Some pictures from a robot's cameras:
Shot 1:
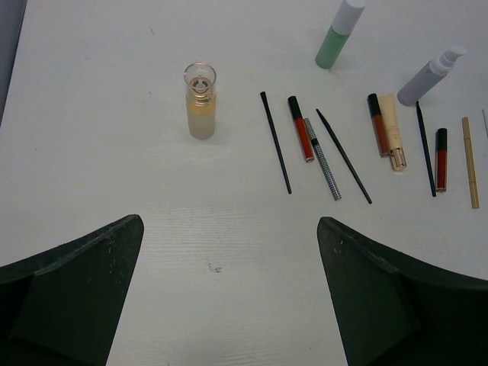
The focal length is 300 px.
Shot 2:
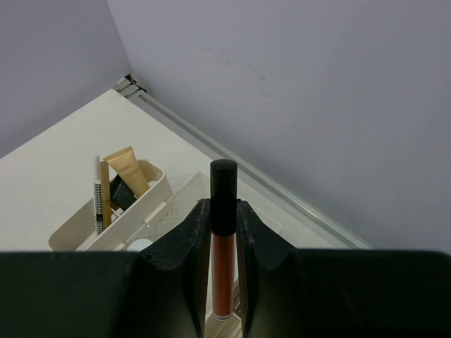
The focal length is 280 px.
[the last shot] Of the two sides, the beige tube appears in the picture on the left.
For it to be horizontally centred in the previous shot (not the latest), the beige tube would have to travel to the left.
